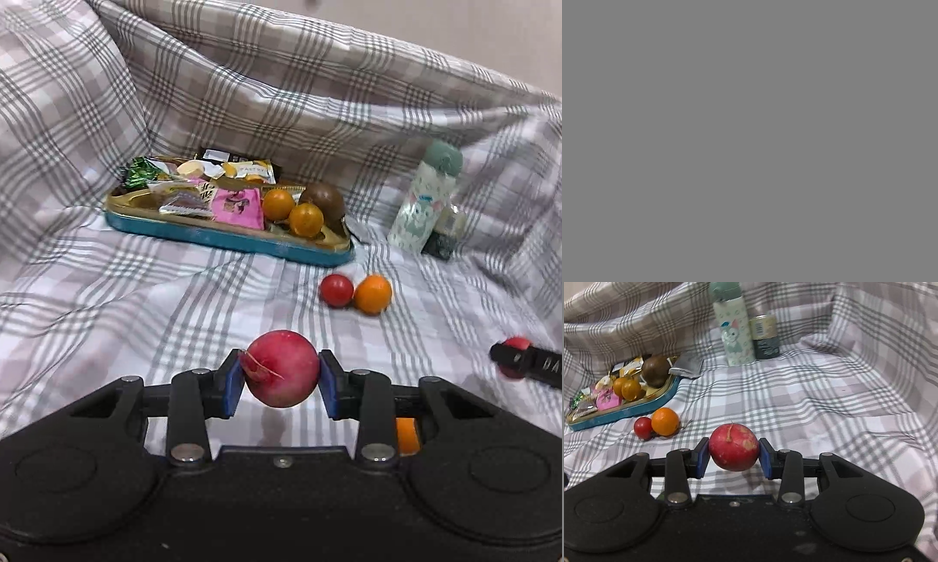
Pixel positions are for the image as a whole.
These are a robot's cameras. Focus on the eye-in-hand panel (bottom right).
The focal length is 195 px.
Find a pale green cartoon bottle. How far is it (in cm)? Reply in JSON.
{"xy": [733, 328], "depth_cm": 37.1}
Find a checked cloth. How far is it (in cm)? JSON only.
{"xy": [821, 405], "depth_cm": 24.0}
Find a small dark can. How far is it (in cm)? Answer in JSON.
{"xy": [765, 337], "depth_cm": 39.0}
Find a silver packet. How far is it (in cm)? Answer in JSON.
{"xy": [686, 366], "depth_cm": 40.1}
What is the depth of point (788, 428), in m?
0.228
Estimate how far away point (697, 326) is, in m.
0.454
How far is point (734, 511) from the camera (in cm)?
5.2
